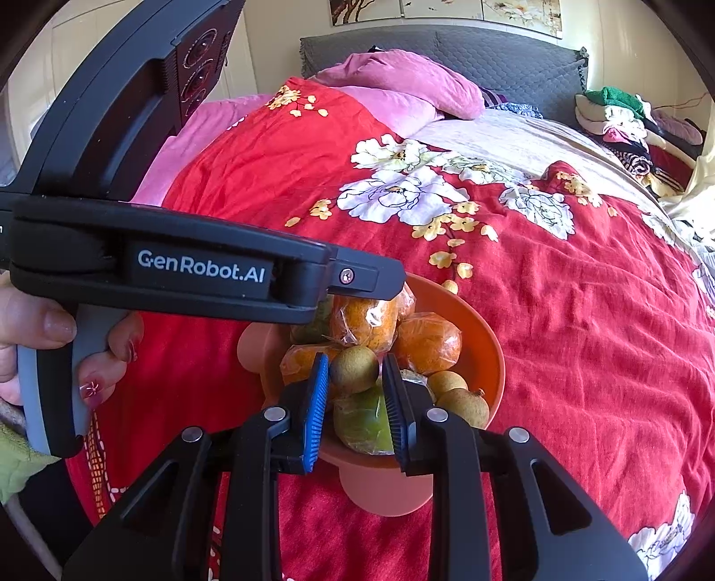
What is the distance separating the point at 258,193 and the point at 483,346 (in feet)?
1.091

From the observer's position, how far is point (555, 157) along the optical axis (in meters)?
0.489

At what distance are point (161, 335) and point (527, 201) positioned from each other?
407 millimetres

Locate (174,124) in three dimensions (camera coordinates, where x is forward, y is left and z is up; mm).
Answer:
(86, 81, 77)

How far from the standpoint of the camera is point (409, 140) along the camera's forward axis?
0.436m

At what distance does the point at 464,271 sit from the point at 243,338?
0.170 m

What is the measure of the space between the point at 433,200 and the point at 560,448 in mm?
263

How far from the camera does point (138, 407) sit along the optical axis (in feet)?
0.472

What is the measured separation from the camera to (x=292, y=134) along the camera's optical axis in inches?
13.52

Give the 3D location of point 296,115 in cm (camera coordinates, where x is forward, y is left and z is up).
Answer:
(34.9, 8.8, 27.6)

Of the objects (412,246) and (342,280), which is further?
(412,246)

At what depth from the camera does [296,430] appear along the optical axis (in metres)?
0.073

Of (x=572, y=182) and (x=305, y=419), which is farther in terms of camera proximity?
(x=572, y=182)

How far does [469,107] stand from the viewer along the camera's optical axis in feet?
2.387

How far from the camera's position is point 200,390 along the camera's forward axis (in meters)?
0.160

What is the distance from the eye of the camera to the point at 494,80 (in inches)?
45.52

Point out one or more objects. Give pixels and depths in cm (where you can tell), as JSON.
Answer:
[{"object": "brown longan", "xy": [355, 368], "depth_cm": 12.2}, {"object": "grey headboard", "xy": [491, 48]}, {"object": "orange bowl", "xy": [486, 344], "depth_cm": 14.3}]

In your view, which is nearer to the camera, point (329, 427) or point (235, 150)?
point (329, 427)
